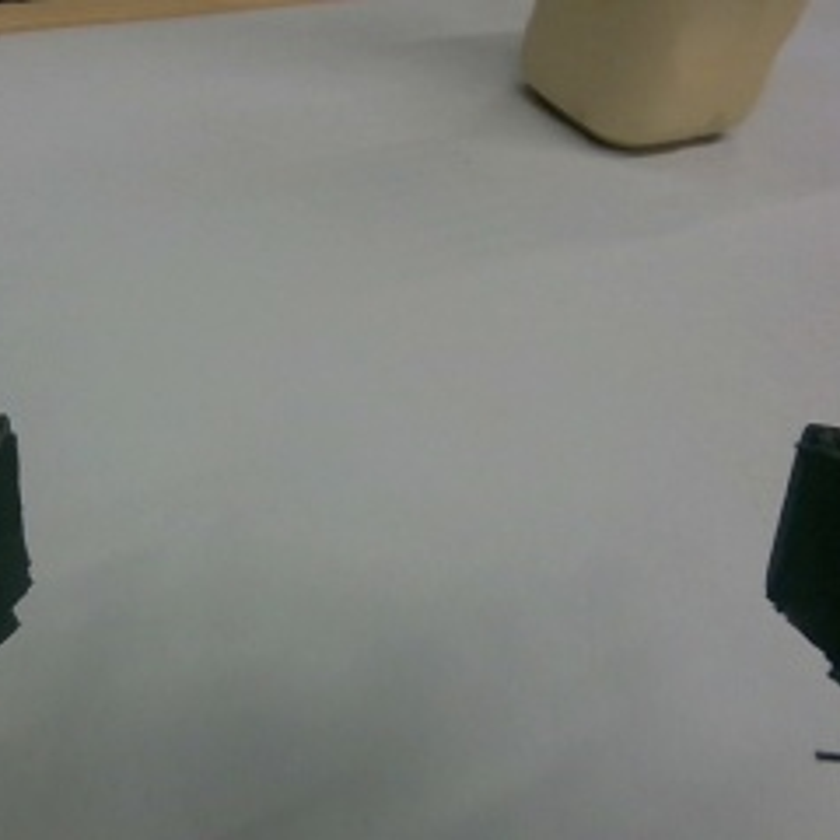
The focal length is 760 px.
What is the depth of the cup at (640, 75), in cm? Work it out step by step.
Real size ≈ 9.6 cm
Opposite edges: (523, 75), (768, 75)
Apparent size = 768 - 523 = 245 px
Depth = focal length * real size / apparent size = 760 * 9.6 / 245 = 29.8 cm
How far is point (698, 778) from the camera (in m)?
0.139
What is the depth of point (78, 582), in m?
0.156
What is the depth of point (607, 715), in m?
0.146
